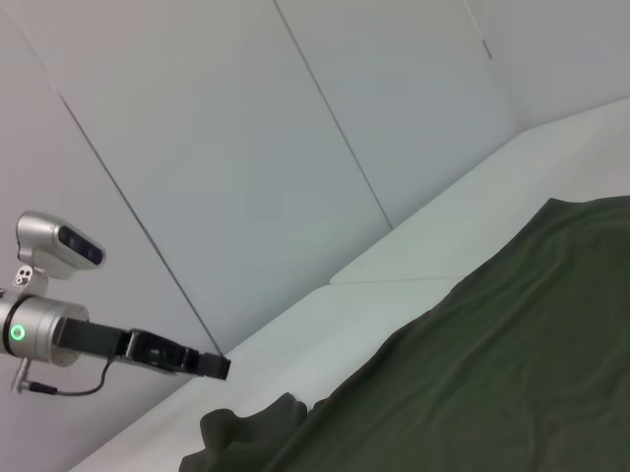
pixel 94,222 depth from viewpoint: 91.6cm
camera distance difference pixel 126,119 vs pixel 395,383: 38.7cm
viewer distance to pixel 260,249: 101.7cm
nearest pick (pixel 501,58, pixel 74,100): Pixel 74,100
